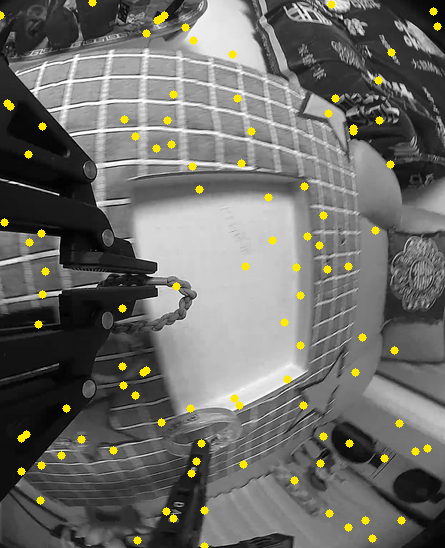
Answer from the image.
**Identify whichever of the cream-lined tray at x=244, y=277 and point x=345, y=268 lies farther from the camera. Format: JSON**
{"answer": "point x=345, y=268"}

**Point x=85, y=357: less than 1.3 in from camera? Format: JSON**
{"answer": false}

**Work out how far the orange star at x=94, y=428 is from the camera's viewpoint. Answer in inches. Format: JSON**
{"answer_in": 7.8}

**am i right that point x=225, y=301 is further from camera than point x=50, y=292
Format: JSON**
{"answer": true}

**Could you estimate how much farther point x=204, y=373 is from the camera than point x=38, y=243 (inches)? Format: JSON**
{"answer_in": 4.2}

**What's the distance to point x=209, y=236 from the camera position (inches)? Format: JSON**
{"answer_in": 9.0}

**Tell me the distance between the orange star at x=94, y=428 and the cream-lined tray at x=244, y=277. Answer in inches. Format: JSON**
{"answer_in": 11.1}

